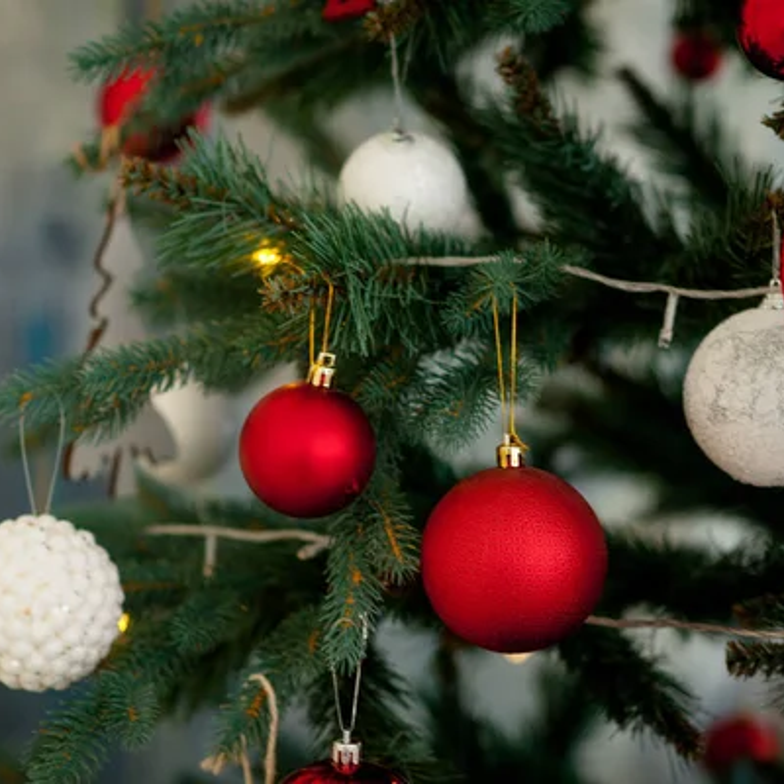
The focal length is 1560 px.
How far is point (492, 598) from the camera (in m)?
0.64
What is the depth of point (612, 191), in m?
0.80
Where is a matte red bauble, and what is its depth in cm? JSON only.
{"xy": [514, 559], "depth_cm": 63.7}
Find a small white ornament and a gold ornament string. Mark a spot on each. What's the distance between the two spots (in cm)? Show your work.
Small white ornament: pixel (769, 400), depth ≈ 68.2 cm
Gold ornament string: pixel (512, 373), depth ≈ 68.0 cm
Gap in the image plane ≈ 11.3 cm
Depth gap = 68.2 − 68.0 = 0.2 cm
Straight-line distance = √(gap in the image plane² + depth gap²) = √(11.3² + 0.2²) = 11.3 cm
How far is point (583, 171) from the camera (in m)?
0.79
